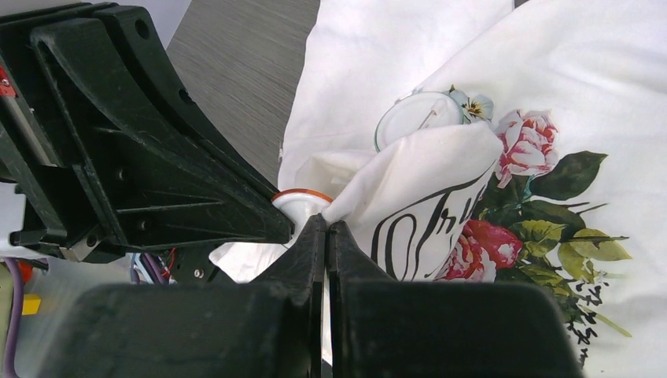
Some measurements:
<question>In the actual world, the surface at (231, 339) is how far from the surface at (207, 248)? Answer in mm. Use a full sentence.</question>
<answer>The straight-line distance between the surface at (231, 339) and the surface at (207, 248) is 386 mm.</answer>
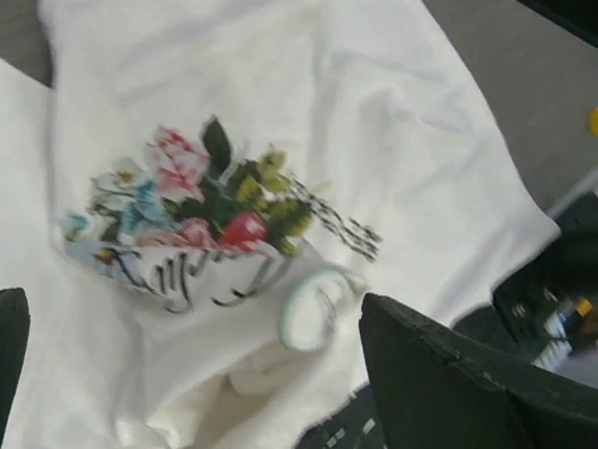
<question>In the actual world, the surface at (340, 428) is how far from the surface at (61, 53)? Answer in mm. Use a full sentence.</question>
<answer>The straight-line distance between the surface at (340, 428) and the surface at (61, 53) is 347 mm.</answer>
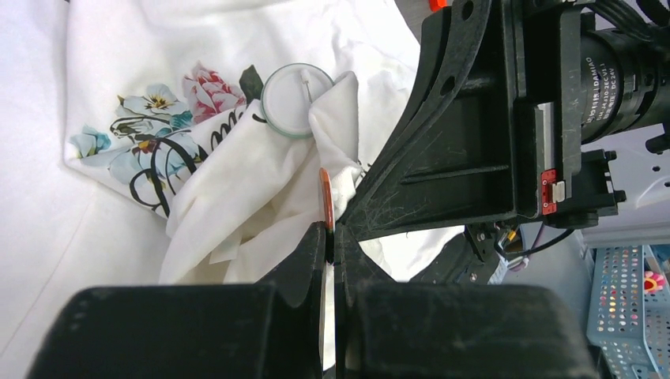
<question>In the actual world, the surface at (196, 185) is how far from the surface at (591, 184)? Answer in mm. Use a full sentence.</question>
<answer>The straight-line distance between the surface at (196, 185) and the surface at (591, 184) is 414 mm.</answer>
